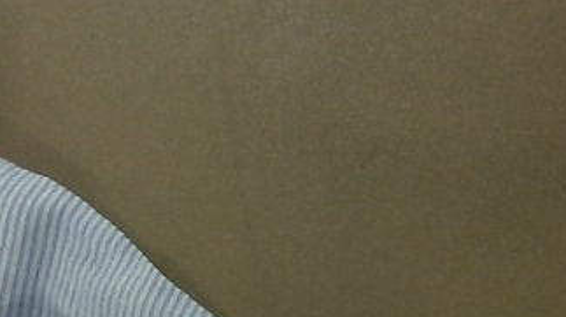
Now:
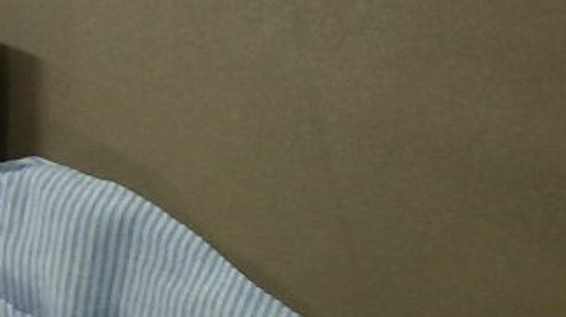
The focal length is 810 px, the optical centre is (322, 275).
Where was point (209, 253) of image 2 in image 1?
[129, 247]
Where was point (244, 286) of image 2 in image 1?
[158, 280]
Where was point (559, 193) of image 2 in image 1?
[436, 212]
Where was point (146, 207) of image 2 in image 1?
[74, 202]
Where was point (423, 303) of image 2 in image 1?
[314, 304]
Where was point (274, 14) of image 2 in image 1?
[201, 33]
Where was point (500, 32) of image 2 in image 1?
[396, 64]
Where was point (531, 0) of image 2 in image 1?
[425, 38]
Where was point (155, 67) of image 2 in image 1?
[92, 72]
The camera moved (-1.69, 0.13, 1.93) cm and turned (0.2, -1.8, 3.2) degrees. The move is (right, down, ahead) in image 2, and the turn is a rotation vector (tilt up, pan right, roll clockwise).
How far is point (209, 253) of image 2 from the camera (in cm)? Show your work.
Match in image 1: (129, 247)
Lens distortion: small
With the camera's turn undone = (129, 247) rotated by (-0.2, 1.8, -3.2) degrees = (155, 260)
Shift in x = 155 − 209 = -54 px
Pixels from centre = 155 − 322 = -167 px
Depth = (focal length × move right − pixels from centre × move ahead) / shift = (810 × (-1.69) − (-167) × 1.93) / (-54) = (-1368.9 − (-322.31)) / (-54) = -1046.59 / (-54) = 19.4 cm
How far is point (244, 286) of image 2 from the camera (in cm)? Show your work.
Match in image 1: (158, 280)
Lens distortion: small
With the camera's turn undone = (158, 280) rotated by (-0.2, 1.8, -3.2) degrees = (185, 291)
Shift in x = 185 − 244 = -59 px
Pixels from centre = 185 − 322 = -137 px
Depth = (focal length × move right − pixels from centre × move ahead) / shift = (810 × (-1.69) − (-137) × 1.93) / (-59) = (-1368.9 − (-264.41)) / (-59) = -1104.49 / (-59) = 18.7 cm
